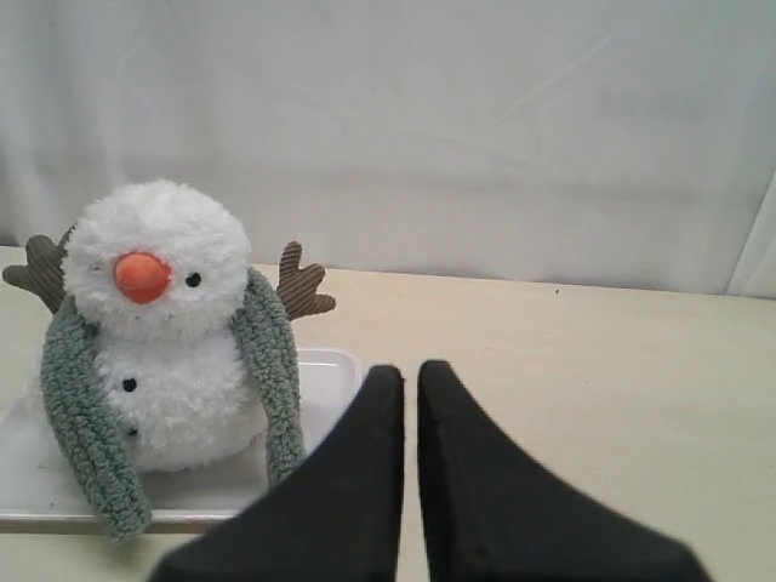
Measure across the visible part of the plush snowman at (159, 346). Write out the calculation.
Physical size ≈ 17.6 cm
Opposite edges: (105, 199), (202, 464)
Apparent size = √((202 − 105)² + (464 − 199)²) = 282 px
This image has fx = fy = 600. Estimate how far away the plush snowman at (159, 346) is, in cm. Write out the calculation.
Distance = focal length × physical size / apparent size = 600 × 17.6 / 282 = 37.4 cm
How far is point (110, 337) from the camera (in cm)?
36.0
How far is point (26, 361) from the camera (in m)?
0.51
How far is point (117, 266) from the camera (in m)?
0.33
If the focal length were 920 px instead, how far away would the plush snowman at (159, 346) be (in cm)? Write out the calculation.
Distance = focal length × physical size / apparent size = 920 × 17.6 / 282 = 57.4 cm
